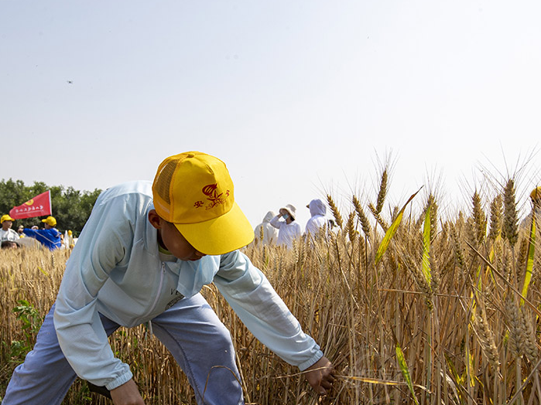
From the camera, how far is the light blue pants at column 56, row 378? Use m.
1.402 metres
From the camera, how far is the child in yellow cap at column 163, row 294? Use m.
1.384 metres
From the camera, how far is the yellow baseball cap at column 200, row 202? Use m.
1.150 metres
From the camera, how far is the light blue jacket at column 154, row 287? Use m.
1.355 metres
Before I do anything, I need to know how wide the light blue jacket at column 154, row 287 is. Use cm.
43.4 centimetres
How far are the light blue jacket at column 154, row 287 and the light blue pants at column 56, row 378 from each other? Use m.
0.307 metres
